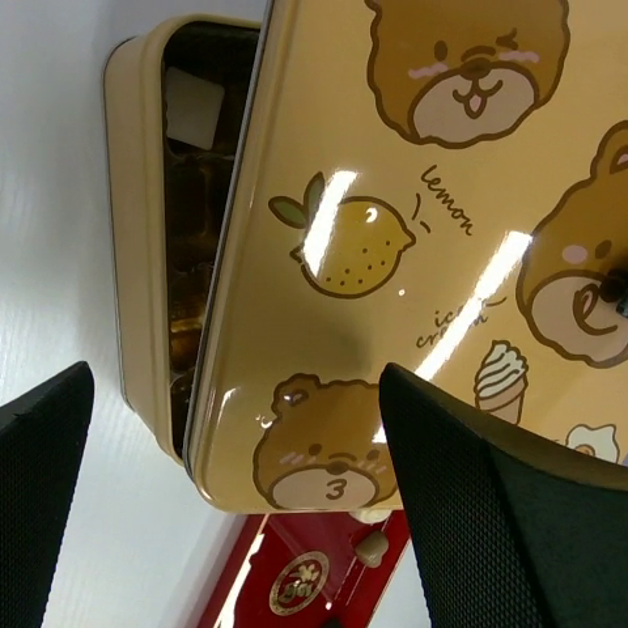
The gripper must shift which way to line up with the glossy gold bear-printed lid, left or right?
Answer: Right.
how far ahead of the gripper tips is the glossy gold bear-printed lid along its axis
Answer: 3.2 cm.
